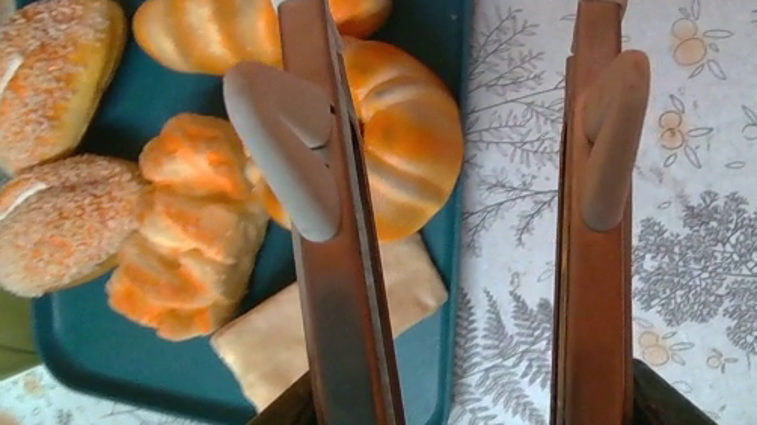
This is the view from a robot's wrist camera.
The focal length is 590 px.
**If a marble started at the round roll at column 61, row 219 and rolled straight toward the left edge of the photo, would it cross the photo's centre line?**
no

**If the image were cropped to keep only x < width / 2, would the round roll be cut out?**
no

